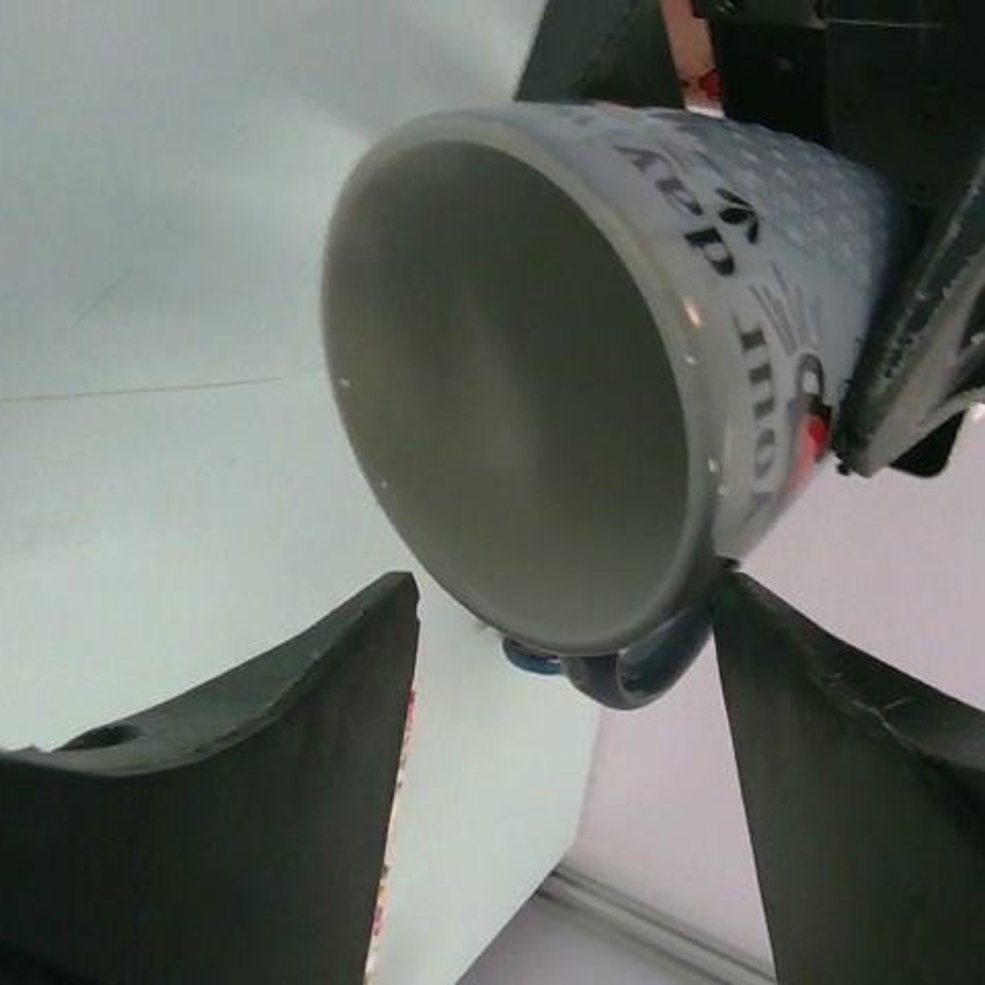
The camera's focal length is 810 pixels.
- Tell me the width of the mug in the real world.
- Approximately 0.069m.
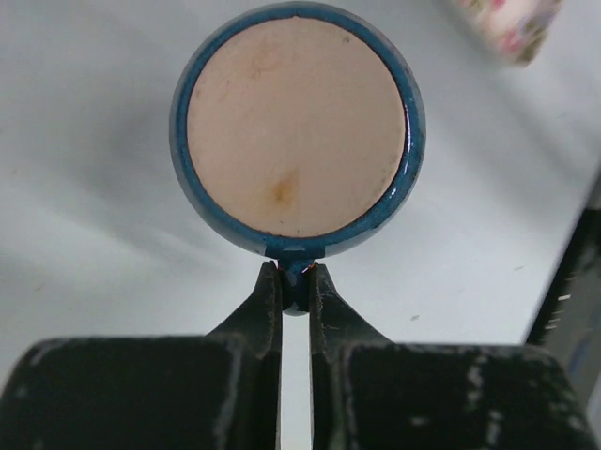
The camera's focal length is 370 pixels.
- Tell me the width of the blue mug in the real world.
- Approximately 0.073m.
